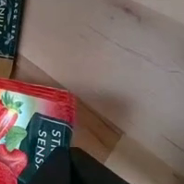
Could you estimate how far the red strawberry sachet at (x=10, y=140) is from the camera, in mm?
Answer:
134 millimetres
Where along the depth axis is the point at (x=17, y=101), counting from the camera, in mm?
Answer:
133 millimetres
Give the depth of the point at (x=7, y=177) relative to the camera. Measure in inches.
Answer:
5.3 inches
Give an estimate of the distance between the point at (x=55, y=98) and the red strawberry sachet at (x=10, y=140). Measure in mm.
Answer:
31 millimetres
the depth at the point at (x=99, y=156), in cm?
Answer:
12.4 centimetres
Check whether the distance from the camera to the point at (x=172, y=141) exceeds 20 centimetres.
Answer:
No
